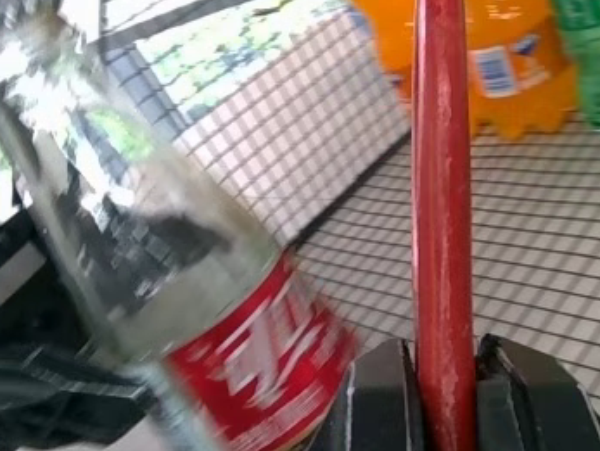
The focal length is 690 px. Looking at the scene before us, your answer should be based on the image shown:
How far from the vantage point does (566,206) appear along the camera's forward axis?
0.340 metres

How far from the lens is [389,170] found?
45.8 cm

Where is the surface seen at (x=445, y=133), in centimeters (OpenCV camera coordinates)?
(1.8, -1.1, 8.4)

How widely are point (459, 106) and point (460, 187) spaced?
0.012 meters

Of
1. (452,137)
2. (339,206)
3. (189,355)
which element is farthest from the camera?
(339,206)

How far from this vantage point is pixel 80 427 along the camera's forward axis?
0.510ft

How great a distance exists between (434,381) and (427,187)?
0.023m

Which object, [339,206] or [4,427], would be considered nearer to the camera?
[4,427]

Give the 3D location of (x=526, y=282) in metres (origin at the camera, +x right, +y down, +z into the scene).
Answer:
(0.106, 0.026, 0.310)

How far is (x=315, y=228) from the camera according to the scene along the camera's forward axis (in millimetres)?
440

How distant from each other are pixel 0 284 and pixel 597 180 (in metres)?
0.283

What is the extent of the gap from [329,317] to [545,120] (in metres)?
0.274

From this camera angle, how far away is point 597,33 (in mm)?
328

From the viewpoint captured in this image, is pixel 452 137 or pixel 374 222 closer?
pixel 452 137

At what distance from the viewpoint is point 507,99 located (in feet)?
1.254

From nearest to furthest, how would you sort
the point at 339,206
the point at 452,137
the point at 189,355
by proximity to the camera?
the point at 452,137 → the point at 189,355 → the point at 339,206

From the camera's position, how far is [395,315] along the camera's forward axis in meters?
0.334

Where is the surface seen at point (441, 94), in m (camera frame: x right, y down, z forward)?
(0.018, -0.017, 0.087)

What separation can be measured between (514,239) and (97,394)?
246 mm

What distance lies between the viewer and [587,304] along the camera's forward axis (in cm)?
28.0

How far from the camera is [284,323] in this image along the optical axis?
5.90 inches

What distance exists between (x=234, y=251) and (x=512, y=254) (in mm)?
219
